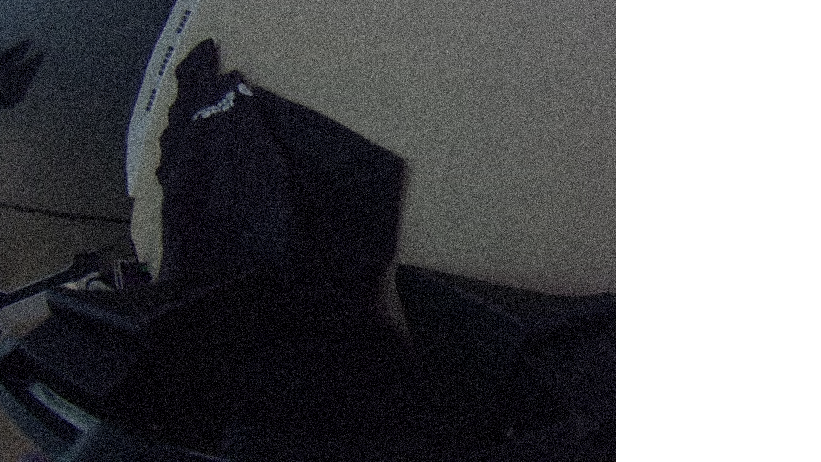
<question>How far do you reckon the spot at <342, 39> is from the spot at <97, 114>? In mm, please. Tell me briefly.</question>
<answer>Just about 1427 millimetres.</answer>
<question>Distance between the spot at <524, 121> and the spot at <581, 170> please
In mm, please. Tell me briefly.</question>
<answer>About 29 millimetres, straight-line.</answer>
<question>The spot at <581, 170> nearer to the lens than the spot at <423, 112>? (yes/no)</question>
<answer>Yes.</answer>
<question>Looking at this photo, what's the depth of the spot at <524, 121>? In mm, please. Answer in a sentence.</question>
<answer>It's about 79 millimetres away.</answer>
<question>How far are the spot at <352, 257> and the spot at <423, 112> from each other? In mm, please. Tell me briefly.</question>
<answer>Straight line: 68 millimetres.</answer>
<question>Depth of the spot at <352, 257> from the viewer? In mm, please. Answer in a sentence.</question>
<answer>It's about 116 millimetres away.</answer>
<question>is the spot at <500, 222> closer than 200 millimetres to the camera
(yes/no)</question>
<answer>Yes.</answer>
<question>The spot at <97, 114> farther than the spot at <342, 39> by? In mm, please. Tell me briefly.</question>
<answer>Roughly 902 millimetres.</answer>
